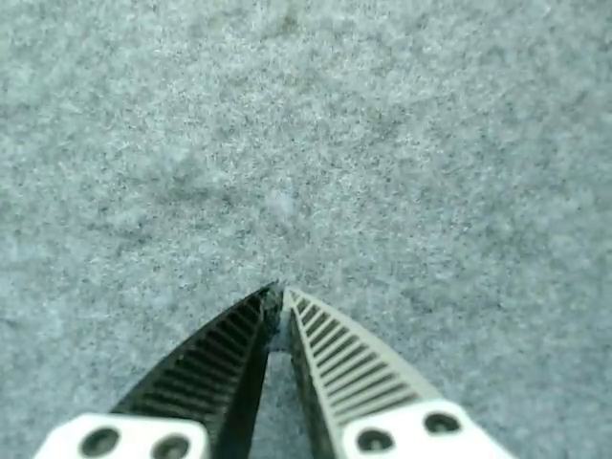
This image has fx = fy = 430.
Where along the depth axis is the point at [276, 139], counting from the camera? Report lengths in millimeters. That's 139 millimeters.
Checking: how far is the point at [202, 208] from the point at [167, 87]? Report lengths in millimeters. I'd say 43 millimeters.
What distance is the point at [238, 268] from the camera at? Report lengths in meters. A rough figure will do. I'd say 0.14 meters.
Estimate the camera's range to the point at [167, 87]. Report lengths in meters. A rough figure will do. 0.15 meters from the camera.
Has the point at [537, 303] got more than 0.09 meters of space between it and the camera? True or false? true
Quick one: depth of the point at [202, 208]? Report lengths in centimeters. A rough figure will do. Depth: 14 centimeters.
